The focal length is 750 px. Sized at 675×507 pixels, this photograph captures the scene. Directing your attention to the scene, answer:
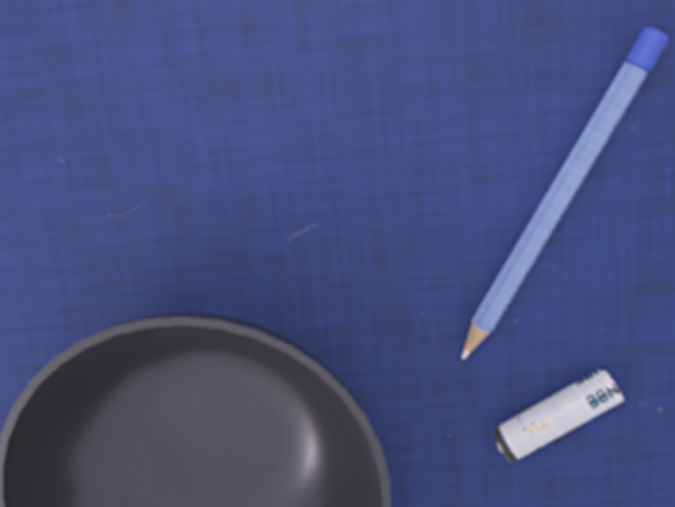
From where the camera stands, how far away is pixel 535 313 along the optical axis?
11.55 inches

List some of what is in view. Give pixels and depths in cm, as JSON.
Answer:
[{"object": "pencil", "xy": [566, 183], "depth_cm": 26.9}, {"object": "bowl", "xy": [190, 456], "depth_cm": 31.0}, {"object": "battery", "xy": [557, 415], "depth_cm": 29.1}]

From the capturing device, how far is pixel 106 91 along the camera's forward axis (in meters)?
0.272

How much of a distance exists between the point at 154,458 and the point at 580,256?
0.619 ft

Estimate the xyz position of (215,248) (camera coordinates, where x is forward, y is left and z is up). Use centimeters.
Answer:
(28.9, 4.7, 0.2)

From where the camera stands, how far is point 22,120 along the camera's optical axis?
27.6 cm

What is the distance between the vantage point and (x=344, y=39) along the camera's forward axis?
26.5cm

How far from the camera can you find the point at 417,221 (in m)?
0.284

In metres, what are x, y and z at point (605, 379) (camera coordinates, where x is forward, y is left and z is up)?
(0.288, -0.102, -0.048)

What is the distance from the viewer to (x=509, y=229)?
0.284 meters

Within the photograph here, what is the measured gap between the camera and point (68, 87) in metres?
0.272

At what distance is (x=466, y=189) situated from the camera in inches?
11.01

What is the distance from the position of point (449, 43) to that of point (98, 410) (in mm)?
194
